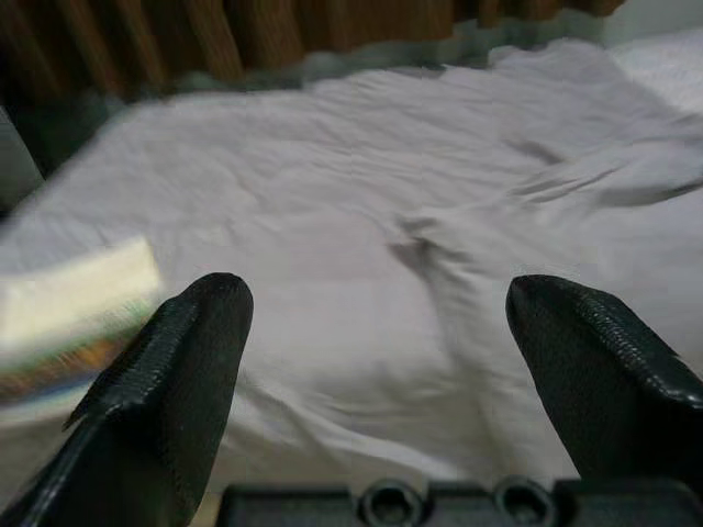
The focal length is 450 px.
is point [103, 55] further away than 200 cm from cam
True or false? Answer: false
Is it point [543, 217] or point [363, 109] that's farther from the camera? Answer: For point [543, 217] versus point [363, 109], the deeper object is point [363, 109].
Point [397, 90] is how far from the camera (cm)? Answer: Seen from the camera, point [397, 90] lies at a depth of 106 cm.
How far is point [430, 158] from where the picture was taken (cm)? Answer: Measured from the camera, point [430, 158] is 79 cm away.
